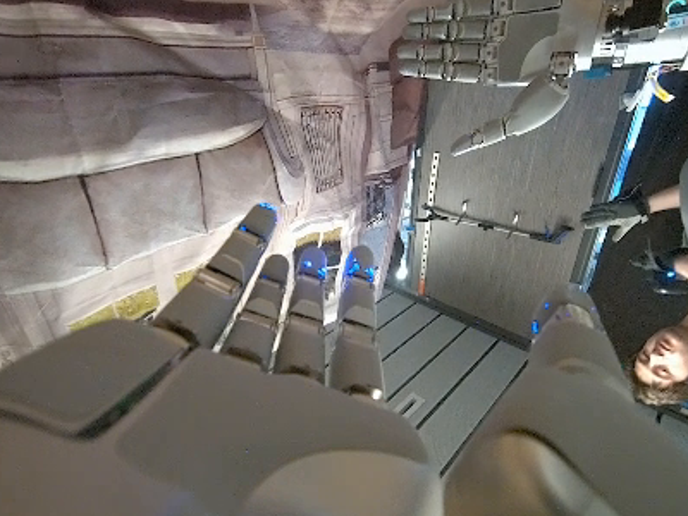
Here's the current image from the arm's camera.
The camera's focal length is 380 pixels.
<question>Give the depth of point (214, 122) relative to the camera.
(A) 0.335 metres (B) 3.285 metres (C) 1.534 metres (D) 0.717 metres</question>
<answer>D</answer>
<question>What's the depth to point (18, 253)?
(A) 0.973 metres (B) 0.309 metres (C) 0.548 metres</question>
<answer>C</answer>
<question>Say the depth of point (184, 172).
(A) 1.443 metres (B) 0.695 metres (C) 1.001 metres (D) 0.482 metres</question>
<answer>B</answer>
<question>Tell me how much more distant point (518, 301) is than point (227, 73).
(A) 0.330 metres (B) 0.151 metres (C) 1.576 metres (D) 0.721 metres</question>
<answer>C</answer>
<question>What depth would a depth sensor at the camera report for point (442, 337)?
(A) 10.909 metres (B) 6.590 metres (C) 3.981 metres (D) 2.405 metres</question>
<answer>D</answer>
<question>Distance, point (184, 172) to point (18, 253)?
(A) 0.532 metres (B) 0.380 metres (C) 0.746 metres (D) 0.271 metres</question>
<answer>D</answer>
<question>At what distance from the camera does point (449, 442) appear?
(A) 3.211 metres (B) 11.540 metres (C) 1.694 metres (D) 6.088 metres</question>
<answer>C</answer>
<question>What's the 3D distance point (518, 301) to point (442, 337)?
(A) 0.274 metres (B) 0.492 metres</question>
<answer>B</answer>
